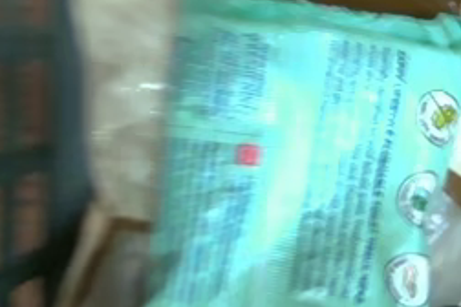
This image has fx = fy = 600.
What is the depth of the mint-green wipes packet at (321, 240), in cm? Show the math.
Actual size ≈ 6.5 cm
Endpoints: (159, 214), (427, 258)
Size in pixels = √((427 - 159)² + (258 - 214)²) = 272 px
Distance from the camera = focal length · actual size / size in pixels = 600 · 6.5 / 272 = 14.3 cm
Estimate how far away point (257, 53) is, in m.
0.147
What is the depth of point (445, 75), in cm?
13.7
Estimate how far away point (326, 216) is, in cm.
14.3
